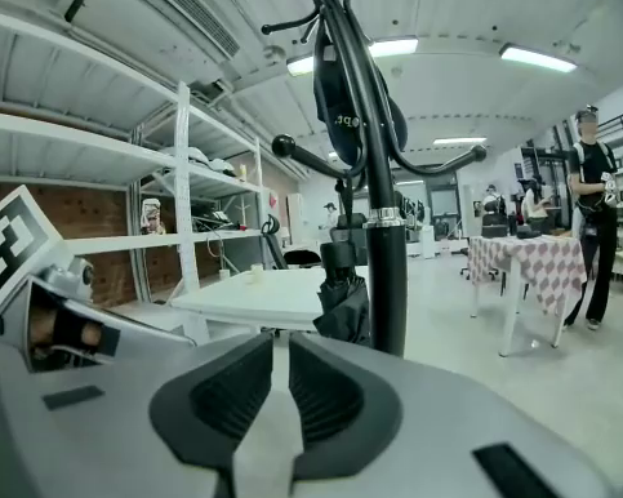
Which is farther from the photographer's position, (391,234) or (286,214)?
(286,214)

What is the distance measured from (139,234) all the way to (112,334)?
5.010ft

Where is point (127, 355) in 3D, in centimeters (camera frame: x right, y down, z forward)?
(-11.5, 7.1, 8.4)

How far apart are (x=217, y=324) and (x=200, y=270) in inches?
25.04

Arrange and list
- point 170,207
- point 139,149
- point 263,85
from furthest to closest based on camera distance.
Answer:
1. point 263,85
2. point 170,207
3. point 139,149

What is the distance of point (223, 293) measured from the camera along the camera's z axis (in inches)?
28.93

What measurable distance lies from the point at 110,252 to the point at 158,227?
1.920ft

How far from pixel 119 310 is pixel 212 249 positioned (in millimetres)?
1174

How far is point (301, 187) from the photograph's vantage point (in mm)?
5045

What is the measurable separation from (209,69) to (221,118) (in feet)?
2.33

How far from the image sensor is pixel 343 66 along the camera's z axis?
0.680 feet

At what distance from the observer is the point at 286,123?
9.800 ft

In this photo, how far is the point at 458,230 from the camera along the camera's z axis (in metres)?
4.34

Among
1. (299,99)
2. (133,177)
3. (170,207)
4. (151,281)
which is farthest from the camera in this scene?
(299,99)

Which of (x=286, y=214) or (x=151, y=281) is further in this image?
(x=286, y=214)

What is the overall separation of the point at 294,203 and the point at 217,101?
9.530 feet

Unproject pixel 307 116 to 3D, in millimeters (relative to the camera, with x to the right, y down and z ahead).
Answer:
(-14, -2197, 2866)

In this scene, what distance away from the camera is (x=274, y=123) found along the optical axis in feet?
9.57

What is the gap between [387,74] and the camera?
6.335 ft

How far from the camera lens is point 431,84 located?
2059mm

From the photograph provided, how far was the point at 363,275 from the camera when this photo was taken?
0.86 meters

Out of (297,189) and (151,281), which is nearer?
(151,281)

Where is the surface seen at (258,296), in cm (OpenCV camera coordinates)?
(-18.8, 17.2, 67.5)
